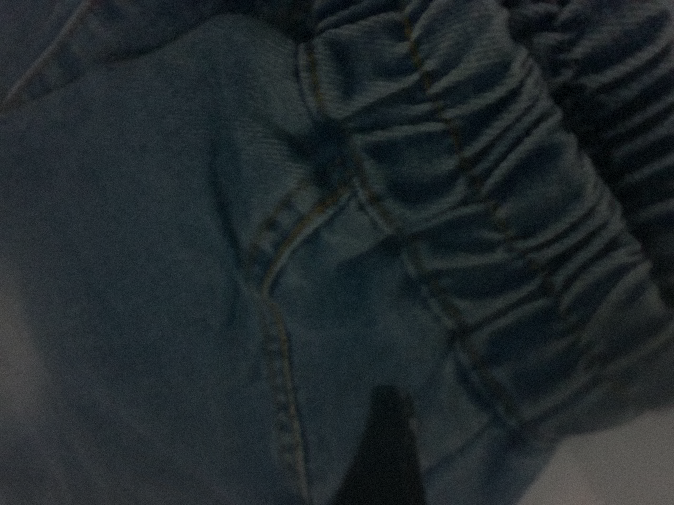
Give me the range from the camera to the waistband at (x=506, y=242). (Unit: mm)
Roughly 125 mm from the viewpoint.
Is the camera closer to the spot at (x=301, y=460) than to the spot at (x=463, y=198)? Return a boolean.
false
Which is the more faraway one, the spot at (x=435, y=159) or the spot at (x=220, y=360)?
That's the spot at (x=220, y=360).
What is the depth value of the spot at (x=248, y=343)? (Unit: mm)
I'd say 189 mm.
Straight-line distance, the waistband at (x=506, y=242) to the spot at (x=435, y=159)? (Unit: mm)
Around 21 mm.
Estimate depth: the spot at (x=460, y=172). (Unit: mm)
Looks like 125 mm.
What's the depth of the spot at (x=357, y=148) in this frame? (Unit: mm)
135 mm.
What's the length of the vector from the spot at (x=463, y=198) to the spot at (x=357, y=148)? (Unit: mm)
My estimate is 25 mm.
